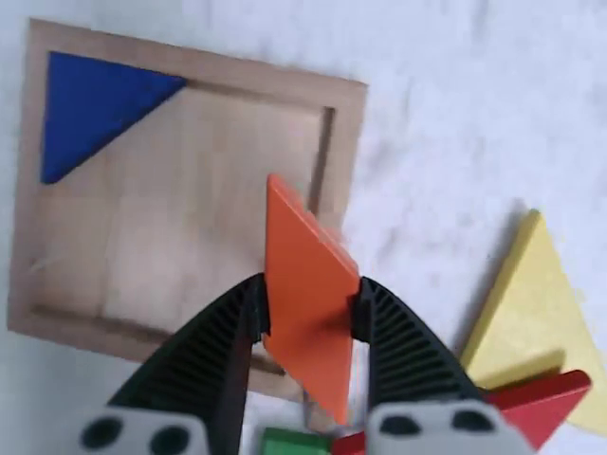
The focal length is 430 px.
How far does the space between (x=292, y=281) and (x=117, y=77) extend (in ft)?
0.343

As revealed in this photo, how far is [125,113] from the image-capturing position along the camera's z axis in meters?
0.166

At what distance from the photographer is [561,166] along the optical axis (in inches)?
6.35

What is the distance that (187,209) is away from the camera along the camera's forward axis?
0.173m

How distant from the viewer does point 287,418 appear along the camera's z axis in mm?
186

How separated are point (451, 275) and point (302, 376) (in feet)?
0.236

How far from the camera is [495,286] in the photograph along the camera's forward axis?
167 millimetres

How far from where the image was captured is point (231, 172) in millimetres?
169

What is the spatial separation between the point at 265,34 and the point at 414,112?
0.063 meters

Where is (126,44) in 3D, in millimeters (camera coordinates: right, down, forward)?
(-65, -67, 163)

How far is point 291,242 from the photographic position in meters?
0.124

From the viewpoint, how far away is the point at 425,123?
162 millimetres

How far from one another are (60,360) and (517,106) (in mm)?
213

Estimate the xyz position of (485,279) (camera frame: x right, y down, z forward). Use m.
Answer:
(0.073, 0.023, 0.170)

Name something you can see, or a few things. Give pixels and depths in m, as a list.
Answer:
- wooden tray (348, 133): 0.163 m
- orange parallelogram (305, 332): 0.135 m
